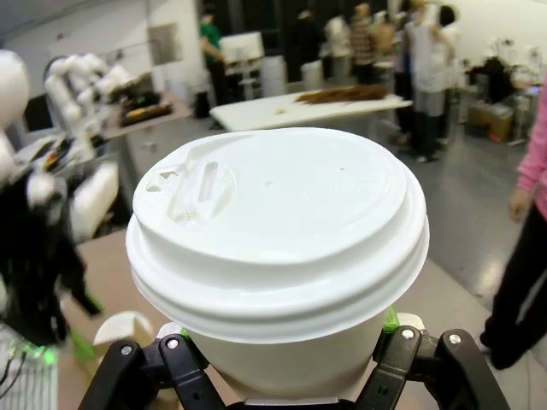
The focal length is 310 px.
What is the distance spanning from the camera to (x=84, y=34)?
421.6cm

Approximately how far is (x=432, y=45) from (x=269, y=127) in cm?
195.0

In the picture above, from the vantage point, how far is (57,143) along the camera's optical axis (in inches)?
83.55

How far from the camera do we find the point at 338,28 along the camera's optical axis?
4.481 metres

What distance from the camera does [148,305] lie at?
614 mm

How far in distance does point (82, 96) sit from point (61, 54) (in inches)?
137.68

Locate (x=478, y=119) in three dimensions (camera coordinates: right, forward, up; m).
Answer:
(2.975, 3.700, 1.356)

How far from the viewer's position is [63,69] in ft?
4.770

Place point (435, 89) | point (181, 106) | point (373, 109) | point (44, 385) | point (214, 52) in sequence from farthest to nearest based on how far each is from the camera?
point (214, 52) > point (435, 89) > point (181, 106) > point (373, 109) > point (44, 385)

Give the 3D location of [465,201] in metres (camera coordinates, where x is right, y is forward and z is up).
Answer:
(1.655, 2.337, 0.097)

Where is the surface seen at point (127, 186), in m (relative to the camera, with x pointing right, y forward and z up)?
(-0.975, 1.921, 0.172)

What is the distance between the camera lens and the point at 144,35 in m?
4.770

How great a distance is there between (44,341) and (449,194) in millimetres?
2877

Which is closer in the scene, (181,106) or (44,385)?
(44,385)

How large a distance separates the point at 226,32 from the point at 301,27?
7.090ft

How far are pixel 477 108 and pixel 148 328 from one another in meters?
4.812

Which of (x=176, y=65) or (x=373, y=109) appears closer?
(x=373, y=109)

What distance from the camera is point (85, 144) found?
175.7 centimetres

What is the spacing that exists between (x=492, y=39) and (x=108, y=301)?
5.684 meters

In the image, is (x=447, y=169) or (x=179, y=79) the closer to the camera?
(x=447, y=169)

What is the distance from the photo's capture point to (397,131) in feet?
12.415

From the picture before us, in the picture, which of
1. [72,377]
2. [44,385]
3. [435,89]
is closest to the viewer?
[72,377]

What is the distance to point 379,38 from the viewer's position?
12.871 feet
